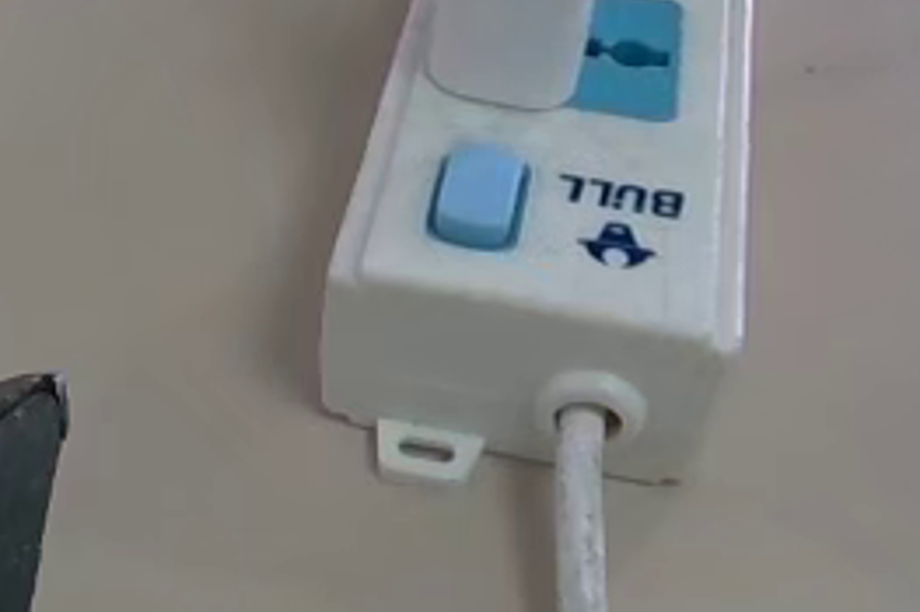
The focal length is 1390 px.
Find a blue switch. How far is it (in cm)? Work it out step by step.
Pixel: (484, 180)
Edge pixels: (434, 187), (523, 205)
Size in the image = √((523 - 434)² + (205 - 187)²) = 91 px
True size ≈ 1.3 cm
Distance = focal length · true size / size in the image = 1390 · 1.3 / 91 = 19.9 cm
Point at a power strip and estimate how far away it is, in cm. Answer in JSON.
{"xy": [536, 260], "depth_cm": 19.2}
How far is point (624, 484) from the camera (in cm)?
21.0
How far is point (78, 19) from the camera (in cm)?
27.6
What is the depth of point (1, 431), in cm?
8.7
